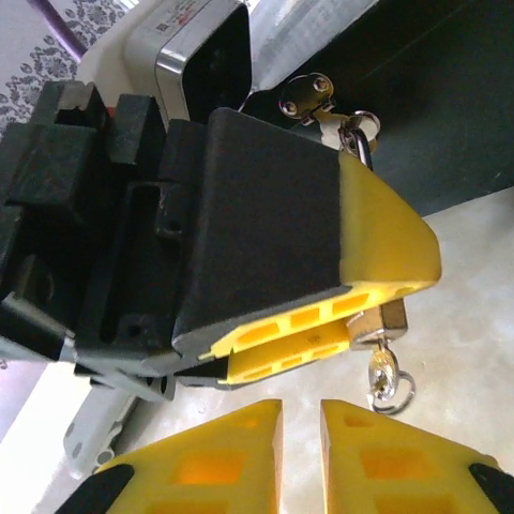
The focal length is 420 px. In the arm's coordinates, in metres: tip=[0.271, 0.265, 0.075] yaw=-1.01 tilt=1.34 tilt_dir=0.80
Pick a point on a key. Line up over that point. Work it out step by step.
Key: pixel (384, 369)
Going straight down, the gripper lands at: (455, 487)
Offset right in the picture: about 0.007 m (measured parallel to the ground, though from here the point appears left of the landing spot)
Offset up in the picture: about 0.021 m
Picture right, in the arm's axes = (cos(yaw), sin(yaw)) = (cos(-1.01), sin(-1.01)) = (0.532, -0.847)
Picture up, in the arm's axes = (-sin(yaw), cos(yaw)) = (0.847, 0.532)
Move = offset right * picture right + offset up * picture up = 0.007 * (0.532, -0.847) + 0.021 * (0.847, 0.532) = (0.022, 0.005) m
Target = tip + move = (0.271, 0.265) + (0.022, 0.005) = (0.293, 0.270) m
Length of the move = sqrt(0.022^2 + 0.005^2) = 0.023 m
Lined up to begin with (within 0.02 m)? 0.023 >= 0.02, so no
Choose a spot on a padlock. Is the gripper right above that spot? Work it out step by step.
Padlock: pixel (391, 317)
Going straight down, the gripper lands at: (455, 487)
Offset right in the picture: about 0.018 m (measured parallel to the ground, though from here the point appears left of the landing spot)
Offset up in the picture: about 0.027 m
Picture right, in the arm's axes = (cos(yaw), sin(yaw)) = (cos(-1.01), sin(-1.01)) = (0.532, -0.847)
Picture up, in the arm's axes = (-sin(yaw), cos(yaw)) = (0.847, 0.532)
Move = offset right * picture right + offset up * picture up = 0.018 * (0.532, -0.847) + 0.027 * (0.847, 0.532) = (0.032, -0.001) m
Target = tip + move = (0.271, 0.265) + (0.032, -0.001) = (0.303, 0.264) m
Length of the move = sqrt(0.032^2 + (-0.001)^2) = 0.032 m
Lined up (within 0.02 m)? 0.032 >= 0.02, so no
